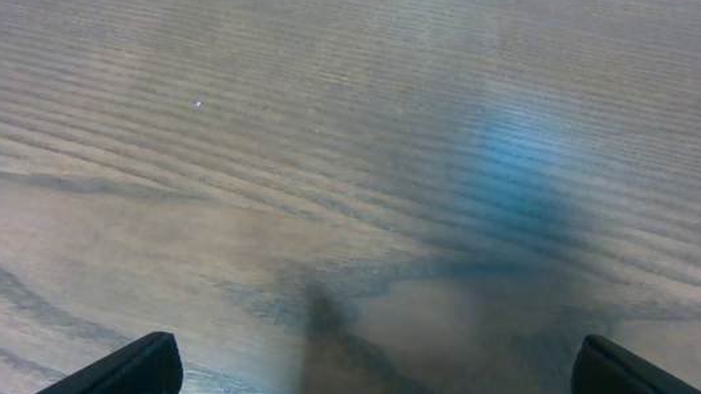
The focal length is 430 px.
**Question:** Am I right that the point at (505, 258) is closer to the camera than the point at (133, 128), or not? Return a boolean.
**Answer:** True

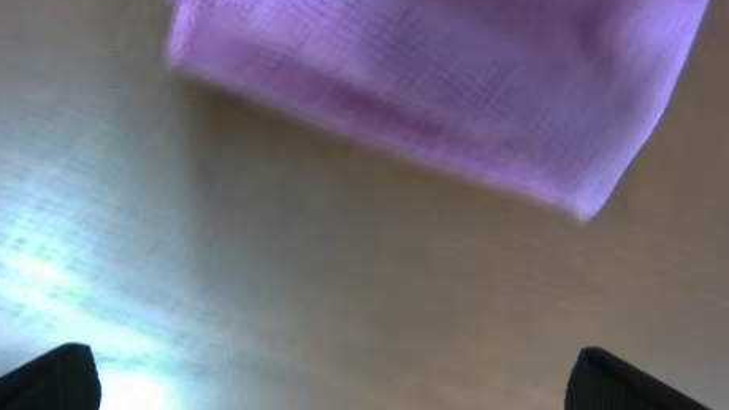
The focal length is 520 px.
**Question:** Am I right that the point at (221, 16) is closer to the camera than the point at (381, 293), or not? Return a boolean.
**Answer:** True

